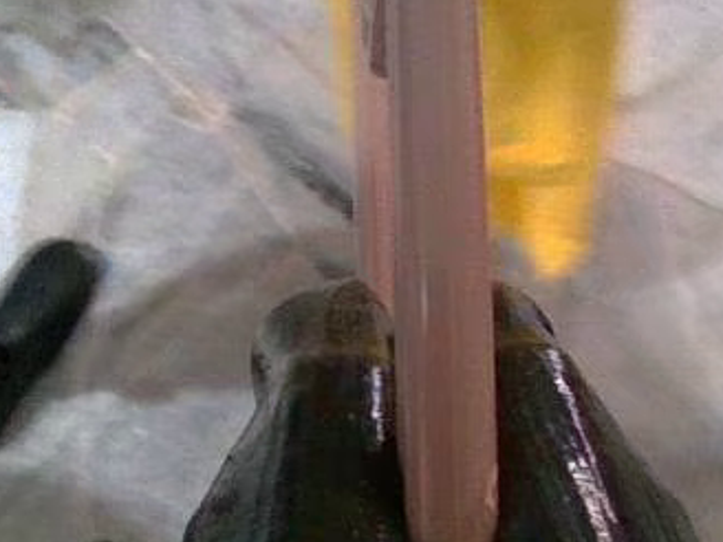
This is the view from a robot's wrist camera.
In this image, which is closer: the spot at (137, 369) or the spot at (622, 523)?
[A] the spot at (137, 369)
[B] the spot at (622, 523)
B

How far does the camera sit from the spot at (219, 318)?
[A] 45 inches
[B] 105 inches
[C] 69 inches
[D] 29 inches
D

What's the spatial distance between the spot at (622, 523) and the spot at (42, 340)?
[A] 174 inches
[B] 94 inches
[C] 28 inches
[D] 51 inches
C

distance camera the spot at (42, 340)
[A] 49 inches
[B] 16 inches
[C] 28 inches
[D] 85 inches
C

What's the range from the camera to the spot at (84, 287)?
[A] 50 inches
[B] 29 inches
B

